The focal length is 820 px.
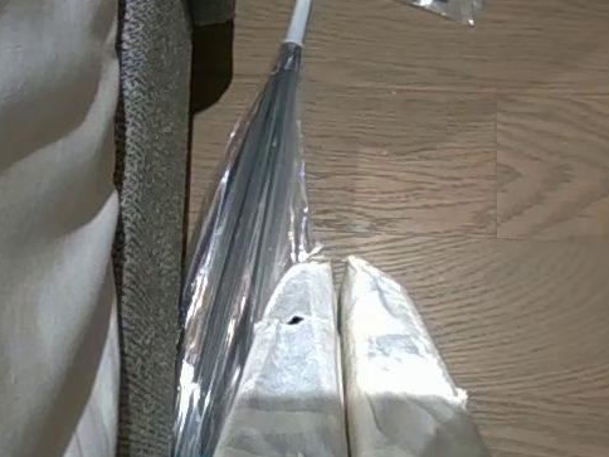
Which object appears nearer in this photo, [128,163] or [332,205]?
[128,163]

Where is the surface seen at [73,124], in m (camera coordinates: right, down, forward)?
(-0.079, -0.035, 0.283)

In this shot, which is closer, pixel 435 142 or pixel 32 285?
pixel 32 285

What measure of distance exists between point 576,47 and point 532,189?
0.138 m

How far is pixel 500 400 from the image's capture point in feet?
2.233

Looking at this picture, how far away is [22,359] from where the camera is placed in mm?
229

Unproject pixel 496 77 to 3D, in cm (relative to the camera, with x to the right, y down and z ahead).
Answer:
(16.7, -13.0, 75.3)

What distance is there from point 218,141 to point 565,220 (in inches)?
12.10

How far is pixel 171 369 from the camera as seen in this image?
0.500 meters

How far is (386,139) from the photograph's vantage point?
2.417 ft

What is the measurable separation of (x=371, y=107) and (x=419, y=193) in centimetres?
8.8

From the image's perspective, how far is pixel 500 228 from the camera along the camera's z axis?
71.9 cm

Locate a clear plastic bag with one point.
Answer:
(243, 227)

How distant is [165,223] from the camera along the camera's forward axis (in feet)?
1.569

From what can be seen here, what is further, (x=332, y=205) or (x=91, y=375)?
(x=332, y=205)

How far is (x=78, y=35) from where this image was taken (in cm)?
28.4

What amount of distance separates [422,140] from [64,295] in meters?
0.511

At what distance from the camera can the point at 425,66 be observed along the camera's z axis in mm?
754
